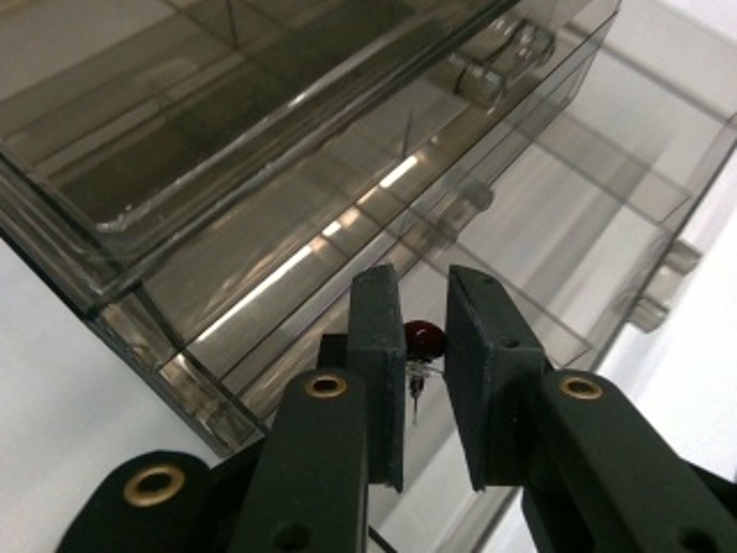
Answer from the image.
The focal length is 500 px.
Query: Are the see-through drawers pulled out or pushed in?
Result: Pulled out
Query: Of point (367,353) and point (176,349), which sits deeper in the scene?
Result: Point (176,349)
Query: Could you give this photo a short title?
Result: Gripper above clear plastic drawers
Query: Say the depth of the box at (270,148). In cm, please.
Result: 9 centimetres
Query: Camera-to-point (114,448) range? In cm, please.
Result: 16 centimetres
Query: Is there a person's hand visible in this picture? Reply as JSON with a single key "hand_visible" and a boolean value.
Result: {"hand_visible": false}
